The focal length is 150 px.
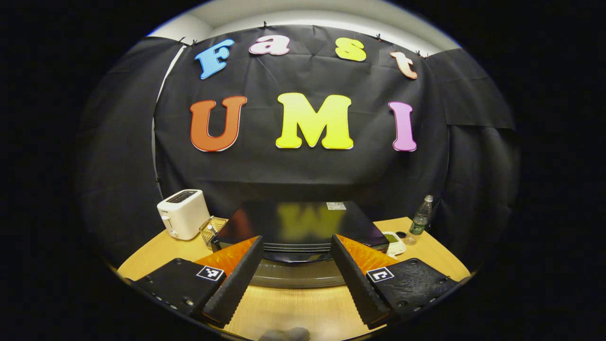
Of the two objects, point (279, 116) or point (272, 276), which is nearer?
point (272, 276)

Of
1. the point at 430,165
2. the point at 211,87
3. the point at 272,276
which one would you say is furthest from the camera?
the point at 430,165

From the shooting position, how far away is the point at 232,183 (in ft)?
2.052

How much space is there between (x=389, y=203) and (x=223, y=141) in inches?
34.95

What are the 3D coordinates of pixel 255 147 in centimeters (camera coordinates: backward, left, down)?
(-62.1, 19.6, -12.8)

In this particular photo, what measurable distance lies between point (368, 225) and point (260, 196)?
0.480 m

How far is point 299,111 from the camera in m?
0.618

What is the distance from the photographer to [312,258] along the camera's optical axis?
20.4cm

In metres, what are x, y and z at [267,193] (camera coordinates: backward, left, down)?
(-0.636, 0.145, 0.097)

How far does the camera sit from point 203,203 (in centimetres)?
53.8

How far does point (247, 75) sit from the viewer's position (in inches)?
22.62

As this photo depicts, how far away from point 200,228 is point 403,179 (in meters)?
0.926

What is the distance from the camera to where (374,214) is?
26.82 inches

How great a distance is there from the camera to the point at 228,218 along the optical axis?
649mm

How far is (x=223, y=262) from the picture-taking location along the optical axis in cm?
8.2

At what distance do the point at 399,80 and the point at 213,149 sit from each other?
109.6 cm

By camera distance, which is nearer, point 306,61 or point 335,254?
point 335,254

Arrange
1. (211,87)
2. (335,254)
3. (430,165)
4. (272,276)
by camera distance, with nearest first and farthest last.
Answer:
(335,254) < (272,276) < (211,87) < (430,165)

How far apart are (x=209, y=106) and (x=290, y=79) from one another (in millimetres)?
428

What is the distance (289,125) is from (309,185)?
11.98 inches

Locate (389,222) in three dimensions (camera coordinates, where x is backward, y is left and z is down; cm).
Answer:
(-57.5, -40.6, 25.6)

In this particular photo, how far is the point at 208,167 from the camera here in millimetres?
611
